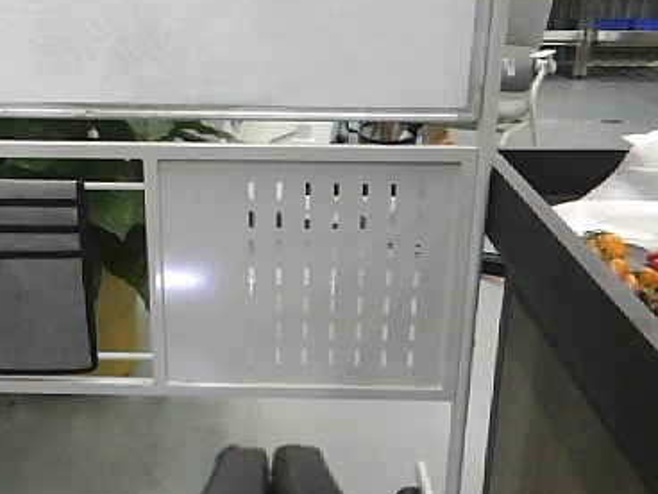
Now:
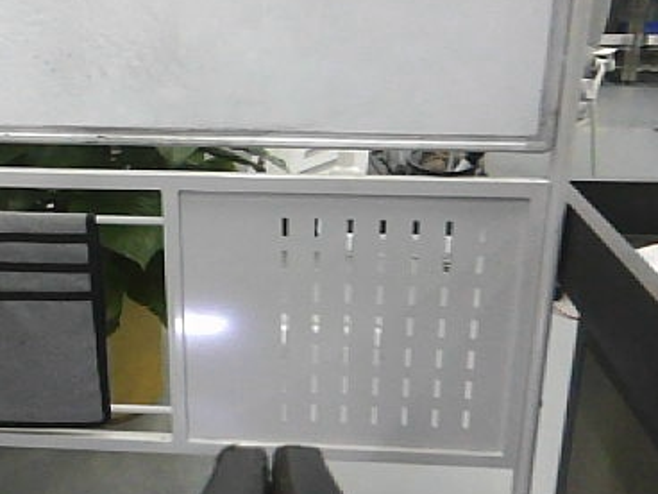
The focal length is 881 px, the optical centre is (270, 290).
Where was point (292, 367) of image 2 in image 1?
[259, 316]
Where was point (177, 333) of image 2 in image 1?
[157, 287]
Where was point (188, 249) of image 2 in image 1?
[166, 211]
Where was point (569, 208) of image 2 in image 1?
[494, 170]
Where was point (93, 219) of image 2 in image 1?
[83, 185]
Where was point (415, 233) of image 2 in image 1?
[365, 195]
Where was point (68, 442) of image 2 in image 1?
[60, 388]
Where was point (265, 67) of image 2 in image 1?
[233, 49]
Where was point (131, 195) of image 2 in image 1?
[115, 164]
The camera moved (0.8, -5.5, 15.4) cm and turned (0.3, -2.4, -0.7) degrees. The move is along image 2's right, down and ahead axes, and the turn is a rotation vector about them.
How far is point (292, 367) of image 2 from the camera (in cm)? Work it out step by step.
Same point in image 1: (259, 316)
Lens distortion: small
Corrected for the turn = (259, 316) rotated by (-0.3, 2.4, 0.7) degrees = (296, 321)
Parallax in y = 321 - 367 = -46 px
Pixels from centre = 321 - 290 = 31 px
Depth = (focal length * move down - pixels from centre * move ahead) / parallax = (881 * (-5.5) - 31 * 15.4) / (-46) = (-4845.5 - 477.4) / (-46) = -5322.9 / (-46) = 115.7 cm
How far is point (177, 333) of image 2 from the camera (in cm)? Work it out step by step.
Same point in image 1: (157, 287)
Lens distortion: small
Corrected for the turn = (157, 287) rotated by (-0.3, 2.4, 0.7) degrees = (194, 290)
Parallax in y = 290 - 333 = -43 px
Pixels from centre = 290 - 290 = 0 px
Depth = (focal length * move down - pixels from centre * move ahead) / parallax = (881 * (-5.5) - 0 * 15.4) / (-43) = (-4845.5 - 0) / (-43) = -4845.5 / (-43) = 112.7 cm
